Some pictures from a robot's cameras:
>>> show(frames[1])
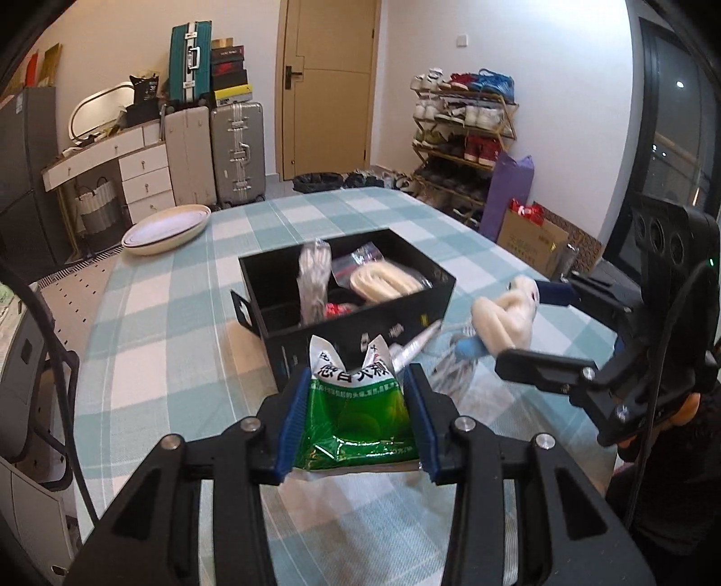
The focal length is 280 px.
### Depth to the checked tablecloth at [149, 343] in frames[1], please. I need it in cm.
approximately 24.5 centimetres

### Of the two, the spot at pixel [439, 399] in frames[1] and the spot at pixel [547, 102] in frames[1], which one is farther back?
the spot at pixel [547, 102] in frames[1]

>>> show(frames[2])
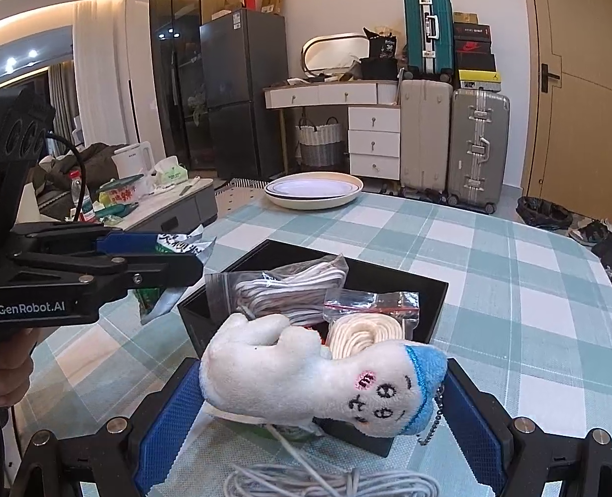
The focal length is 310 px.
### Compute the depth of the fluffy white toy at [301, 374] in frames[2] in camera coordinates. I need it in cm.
approximately 9.4 centimetres

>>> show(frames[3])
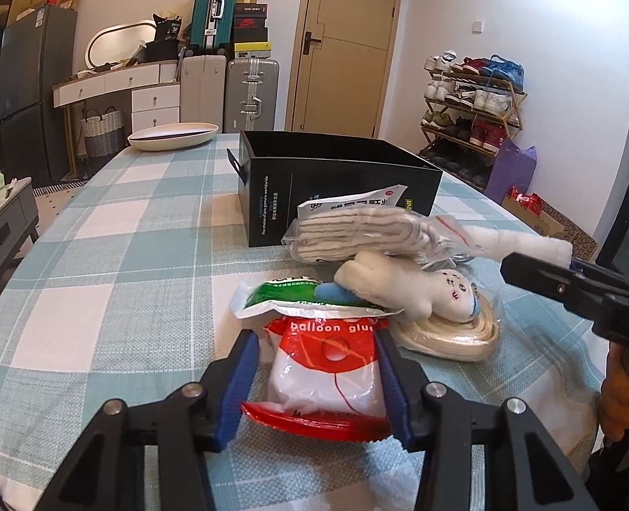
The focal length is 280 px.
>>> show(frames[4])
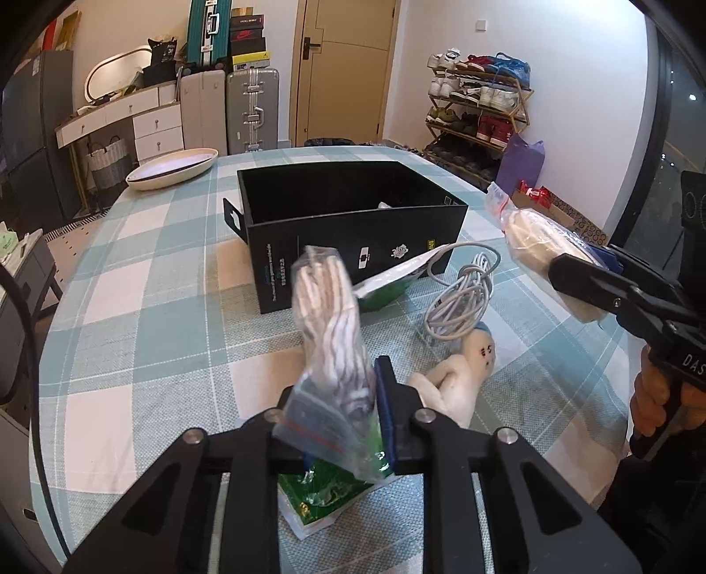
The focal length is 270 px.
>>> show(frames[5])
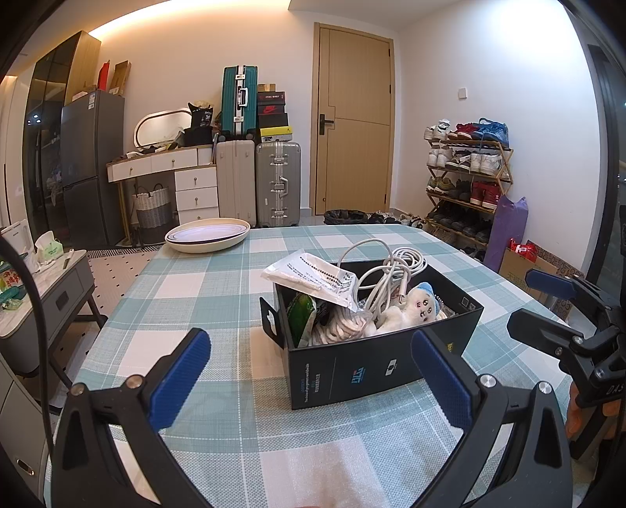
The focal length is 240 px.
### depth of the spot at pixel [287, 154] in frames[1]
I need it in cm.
approximately 211.7 centimetres

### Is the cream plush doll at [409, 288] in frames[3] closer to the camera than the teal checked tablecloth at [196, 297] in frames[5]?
yes

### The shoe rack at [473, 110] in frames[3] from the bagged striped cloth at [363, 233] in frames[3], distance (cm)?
approximately 162.0 centimetres

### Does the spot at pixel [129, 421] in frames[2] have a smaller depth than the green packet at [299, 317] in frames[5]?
yes

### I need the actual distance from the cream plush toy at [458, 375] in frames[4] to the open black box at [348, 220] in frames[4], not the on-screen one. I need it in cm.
approximately 11.5 centimetres

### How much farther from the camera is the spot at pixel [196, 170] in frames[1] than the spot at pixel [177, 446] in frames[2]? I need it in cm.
133.6 centimetres

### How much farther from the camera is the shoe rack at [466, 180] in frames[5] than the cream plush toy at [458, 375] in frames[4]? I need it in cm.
129.3 centimetres

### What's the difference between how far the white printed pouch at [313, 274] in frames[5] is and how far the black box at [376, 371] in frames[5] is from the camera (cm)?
approximately 4.4 centimetres

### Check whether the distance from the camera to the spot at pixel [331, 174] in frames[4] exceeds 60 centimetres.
no

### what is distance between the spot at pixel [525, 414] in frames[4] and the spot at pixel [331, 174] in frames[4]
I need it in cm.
approximately 27.5 centimetres

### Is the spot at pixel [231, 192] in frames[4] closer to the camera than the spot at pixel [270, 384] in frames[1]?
no

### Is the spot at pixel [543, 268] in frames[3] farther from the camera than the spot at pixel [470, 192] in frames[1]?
no

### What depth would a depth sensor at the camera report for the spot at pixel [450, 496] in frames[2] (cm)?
approximately 13.2 centimetres

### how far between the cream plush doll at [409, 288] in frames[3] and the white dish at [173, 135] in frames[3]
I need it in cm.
approximately 47.7 centimetres

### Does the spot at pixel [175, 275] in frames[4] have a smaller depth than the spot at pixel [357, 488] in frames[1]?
no

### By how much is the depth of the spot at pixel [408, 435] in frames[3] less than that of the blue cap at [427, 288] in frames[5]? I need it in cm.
14.1 centimetres

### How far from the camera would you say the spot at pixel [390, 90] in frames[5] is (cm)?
approximately 206.7 centimetres

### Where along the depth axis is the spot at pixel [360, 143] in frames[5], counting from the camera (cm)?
approximately 227.9 centimetres

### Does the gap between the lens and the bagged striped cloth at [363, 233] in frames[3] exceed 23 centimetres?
no

